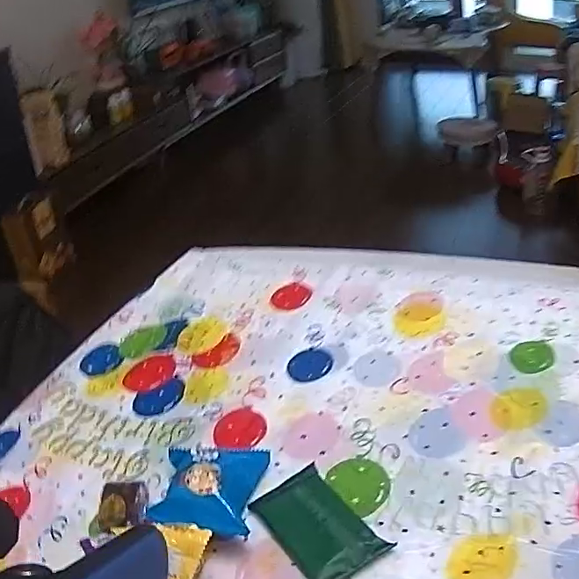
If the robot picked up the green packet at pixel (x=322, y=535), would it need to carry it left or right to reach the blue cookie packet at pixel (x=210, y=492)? left
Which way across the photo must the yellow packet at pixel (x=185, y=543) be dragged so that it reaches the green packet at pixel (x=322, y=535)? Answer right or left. right
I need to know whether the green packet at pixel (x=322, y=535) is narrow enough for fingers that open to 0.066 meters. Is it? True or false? True
